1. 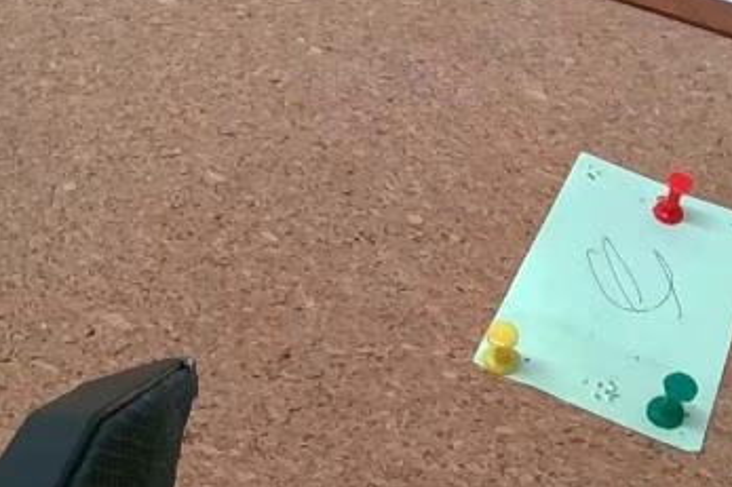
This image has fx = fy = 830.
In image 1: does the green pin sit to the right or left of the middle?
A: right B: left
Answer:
A
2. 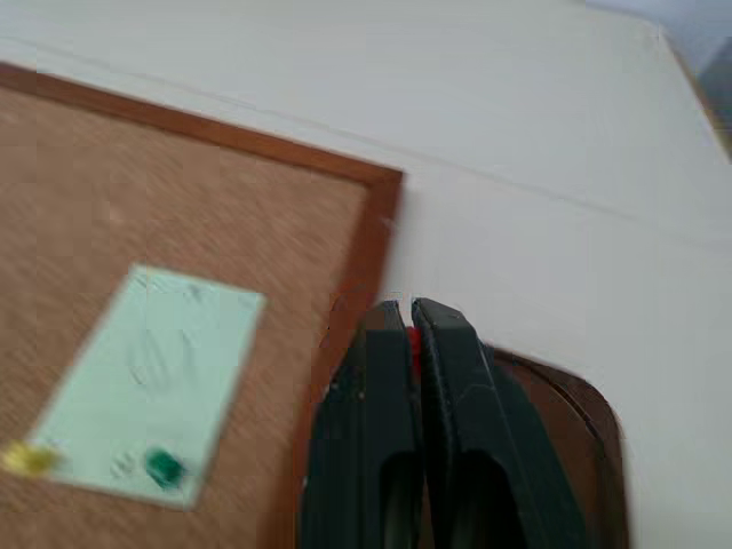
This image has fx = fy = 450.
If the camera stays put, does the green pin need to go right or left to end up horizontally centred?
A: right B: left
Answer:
A
